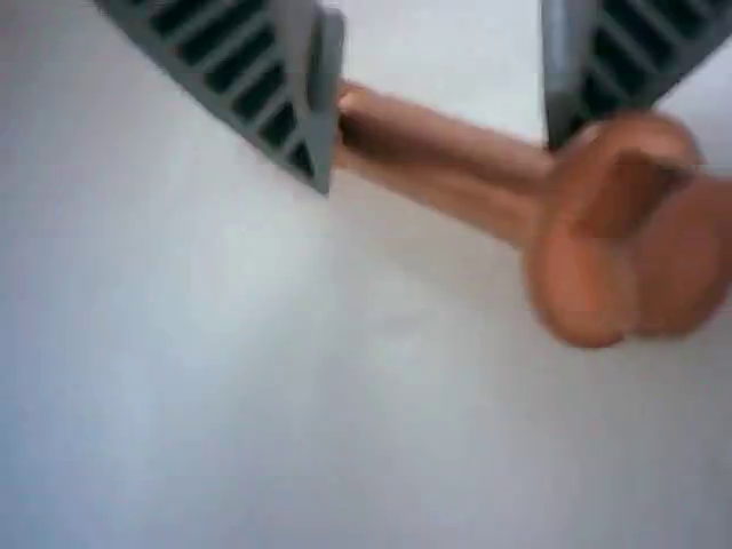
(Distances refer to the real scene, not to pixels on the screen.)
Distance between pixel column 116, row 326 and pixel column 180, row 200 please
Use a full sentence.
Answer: The distance from pixel column 116, row 326 to pixel column 180, row 200 is 3 centimetres.
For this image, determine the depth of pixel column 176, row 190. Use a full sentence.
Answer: The estimated depth of pixel column 176, row 190 from the camera is 10 centimetres.
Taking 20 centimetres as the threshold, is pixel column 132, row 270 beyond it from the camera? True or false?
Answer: false
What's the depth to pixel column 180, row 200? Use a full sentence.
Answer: Pixel column 180, row 200 has a depth from the camera of 10 centimetres.
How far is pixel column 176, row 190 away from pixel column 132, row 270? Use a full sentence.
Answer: Pixel column 176, row 190 and pixel column 132, row 270 sit about 2 centimetres from each other.
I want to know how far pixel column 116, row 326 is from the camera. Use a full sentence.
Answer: From where the picture was taken, pixel column 116, row 326 is about 11 centimetres away.
